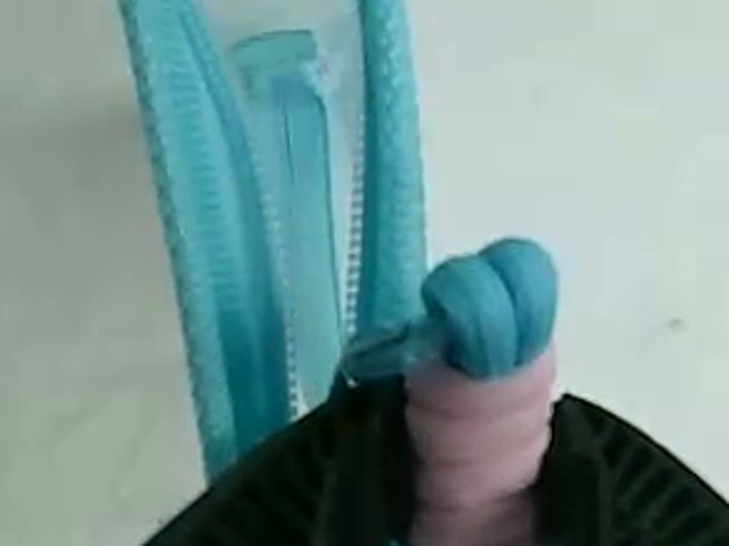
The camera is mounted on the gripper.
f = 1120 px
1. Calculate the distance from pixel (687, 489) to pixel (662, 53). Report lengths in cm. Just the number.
26.2
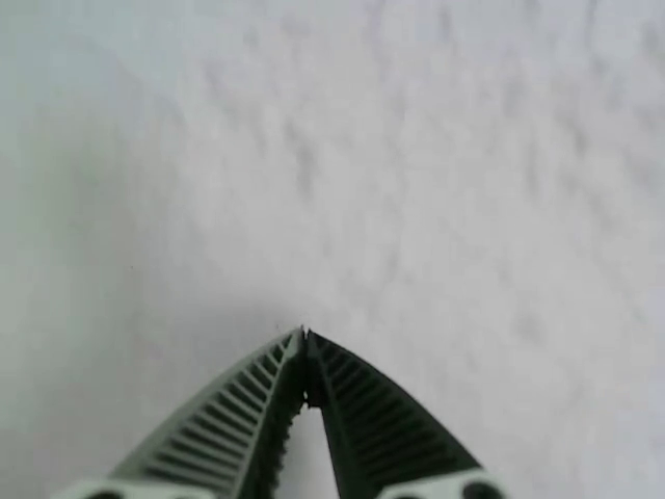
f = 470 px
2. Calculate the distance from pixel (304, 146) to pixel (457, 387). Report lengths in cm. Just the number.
8.1
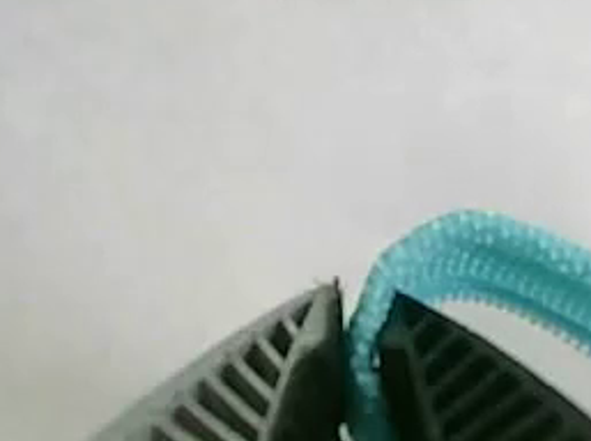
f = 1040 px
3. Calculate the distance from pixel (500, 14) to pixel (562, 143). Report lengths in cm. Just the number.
5.1
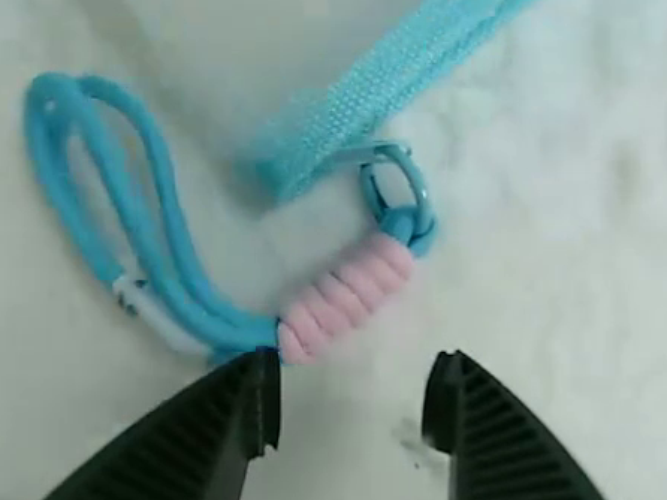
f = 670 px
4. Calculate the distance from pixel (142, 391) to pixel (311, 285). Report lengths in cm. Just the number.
5.4
